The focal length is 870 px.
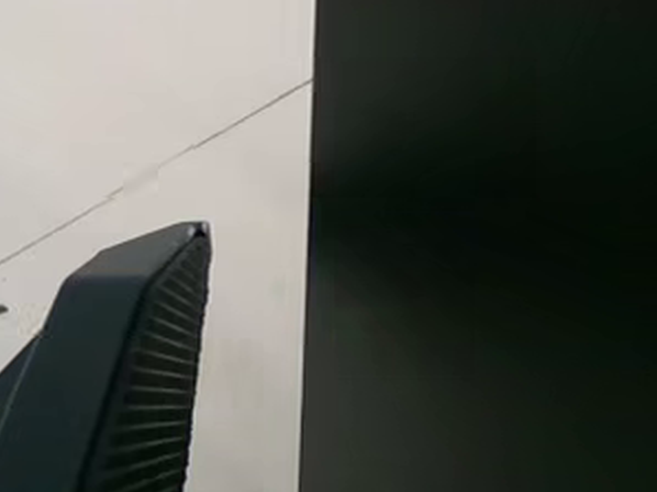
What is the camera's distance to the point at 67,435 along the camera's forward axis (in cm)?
6.3

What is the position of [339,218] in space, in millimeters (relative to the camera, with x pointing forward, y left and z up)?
(86, -1, 3)

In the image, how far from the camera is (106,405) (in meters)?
0.064

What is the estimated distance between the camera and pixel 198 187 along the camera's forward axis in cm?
23.3

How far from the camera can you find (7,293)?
8.15 inches

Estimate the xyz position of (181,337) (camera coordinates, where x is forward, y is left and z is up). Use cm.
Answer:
(8.3, 1.4, -0.8)

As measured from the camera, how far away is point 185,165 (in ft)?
0.789

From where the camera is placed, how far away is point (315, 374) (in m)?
0.102

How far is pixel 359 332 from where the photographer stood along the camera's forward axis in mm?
91

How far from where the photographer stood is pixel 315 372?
102 millimetres

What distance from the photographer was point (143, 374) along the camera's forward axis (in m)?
0.070

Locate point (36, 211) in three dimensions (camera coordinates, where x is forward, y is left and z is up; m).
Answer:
(0.228, 0.077, 0.009)
